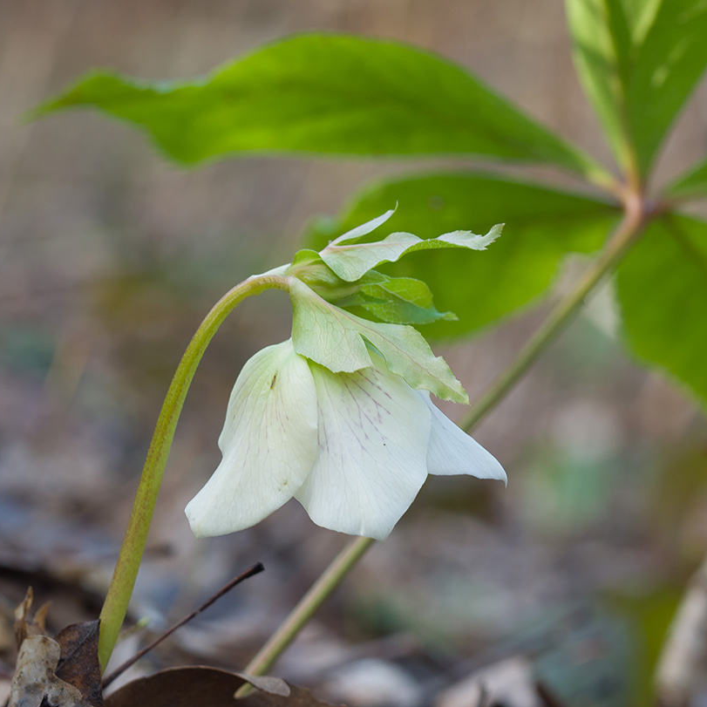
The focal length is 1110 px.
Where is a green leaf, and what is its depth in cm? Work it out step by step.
Pixel: (326, 108)
Opposite edges: (47, 104), (605, 173)
Size in pixels = sqrt((605 - 47)**2 + (173 - 104)**2) = 562 px
Actual size ~ 13.8 cm
Distance from the camera = focal length * actual size / size in pixels = 1110 * 13.8 / 562 = 27.3 cm
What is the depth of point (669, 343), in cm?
33.2
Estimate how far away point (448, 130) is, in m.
0.288
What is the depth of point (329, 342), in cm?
18.8
